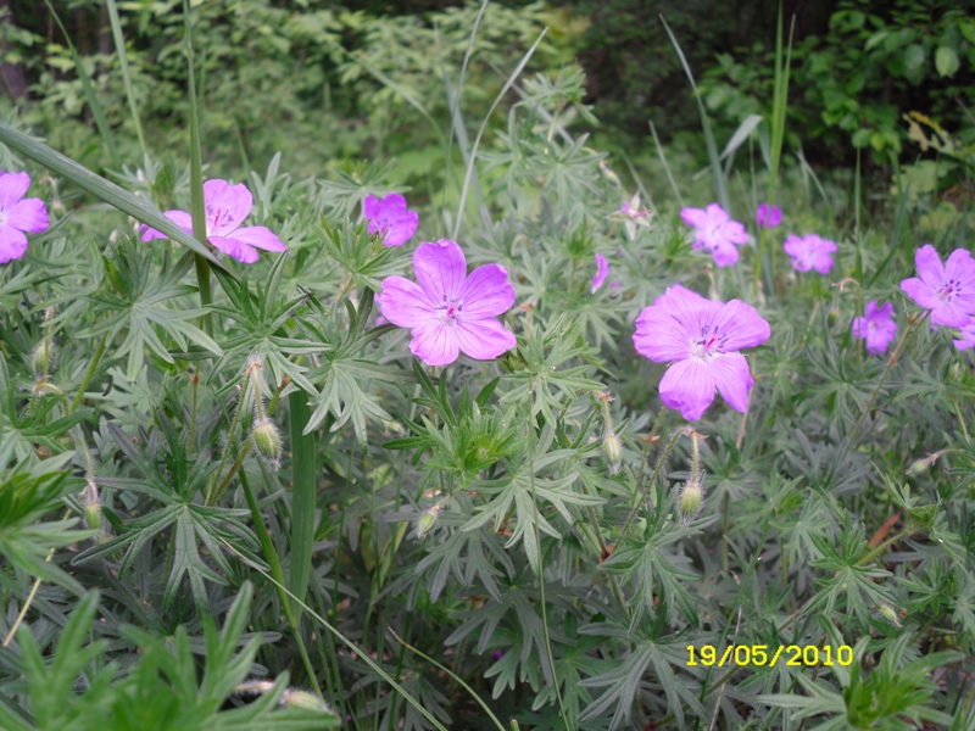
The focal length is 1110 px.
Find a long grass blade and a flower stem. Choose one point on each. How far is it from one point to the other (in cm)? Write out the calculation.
Long grass blade: pixel (302, 498), depth ≈ 29.4 cm
Flower stem: pixel (882, 381), depth ≈ 36.9 cm
Gap in the image plane ≈ 18.4 cm
Depth gap = 36.9 − 29.4 = 7.5 cm
Distance = √(gap in the image plane² + depth gap²) = √(18.4² + 7.5²) = 19.9 cm
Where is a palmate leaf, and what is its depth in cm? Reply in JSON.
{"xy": [177, 514], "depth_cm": 28.1}
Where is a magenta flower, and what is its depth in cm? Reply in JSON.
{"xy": [226, 223], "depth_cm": 30.9}
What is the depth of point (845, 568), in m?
0.316
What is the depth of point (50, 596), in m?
0.285
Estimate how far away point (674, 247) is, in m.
0.439
